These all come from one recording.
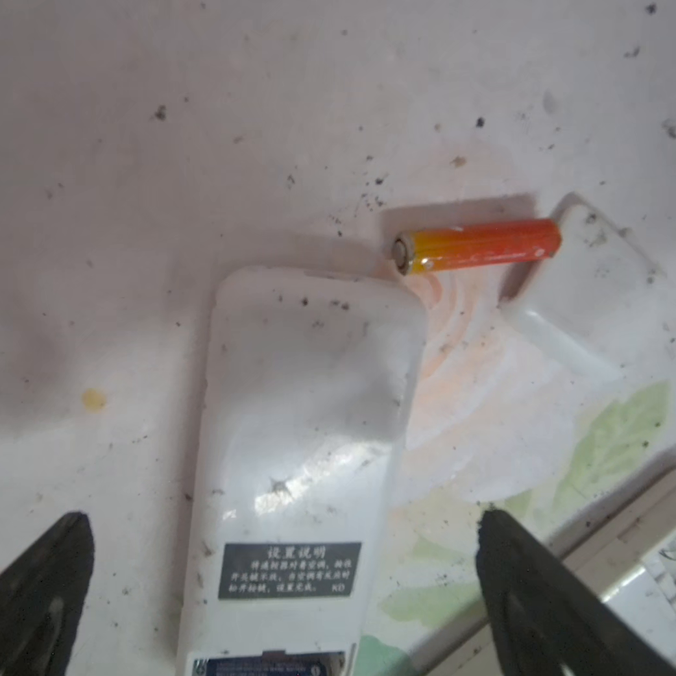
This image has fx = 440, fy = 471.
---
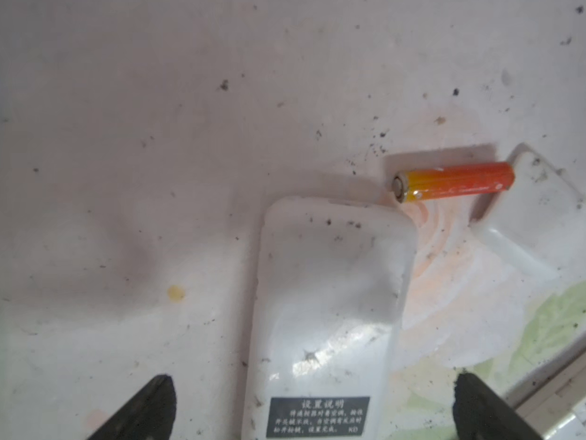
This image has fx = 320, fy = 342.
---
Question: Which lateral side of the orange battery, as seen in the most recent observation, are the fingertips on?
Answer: Left.

